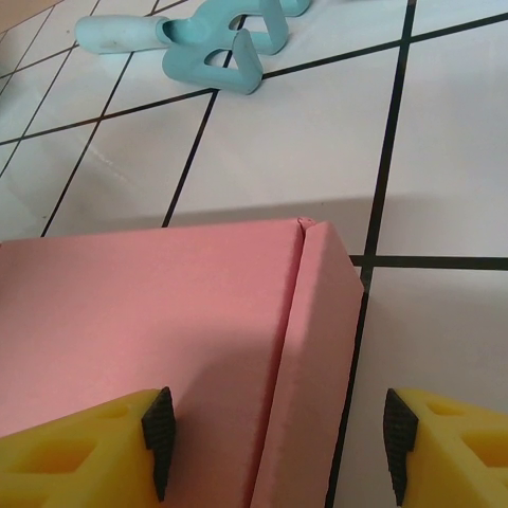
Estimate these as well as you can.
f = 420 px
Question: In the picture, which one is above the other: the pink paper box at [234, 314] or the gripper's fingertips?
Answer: The pink paper box at [234, 314]

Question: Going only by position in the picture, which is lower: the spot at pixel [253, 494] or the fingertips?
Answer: The spot at pixel [253, 494]

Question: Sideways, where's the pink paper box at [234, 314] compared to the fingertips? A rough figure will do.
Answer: Left 1 centimetre

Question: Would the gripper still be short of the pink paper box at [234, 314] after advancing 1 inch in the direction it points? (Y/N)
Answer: N

